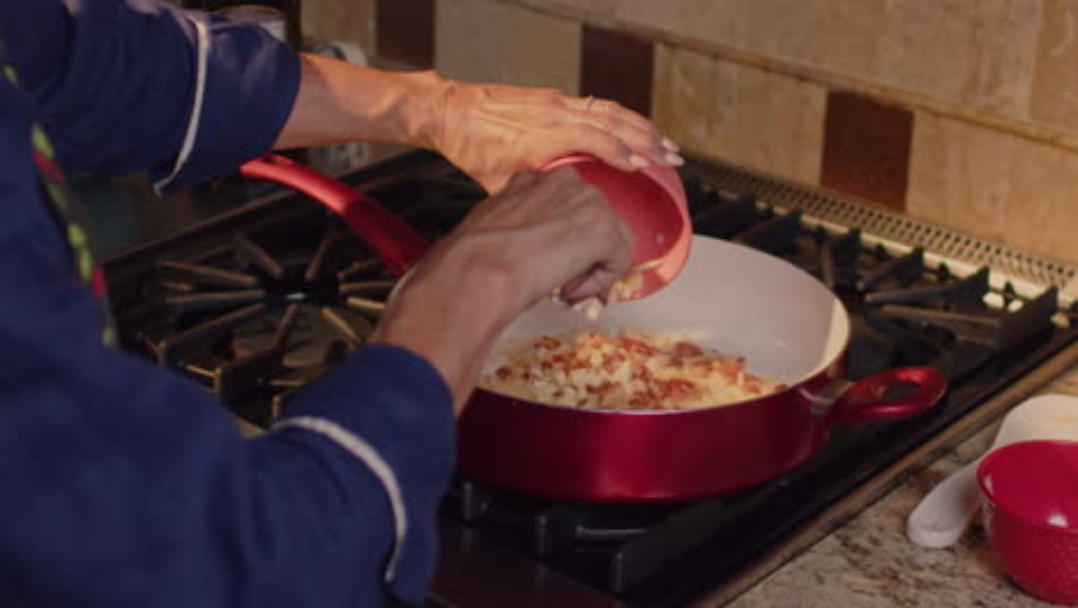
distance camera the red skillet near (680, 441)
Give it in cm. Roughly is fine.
152 centimeters
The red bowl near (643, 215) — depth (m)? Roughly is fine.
1.64 meters
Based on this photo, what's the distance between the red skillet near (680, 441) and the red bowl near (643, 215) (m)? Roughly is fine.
0.19 meters
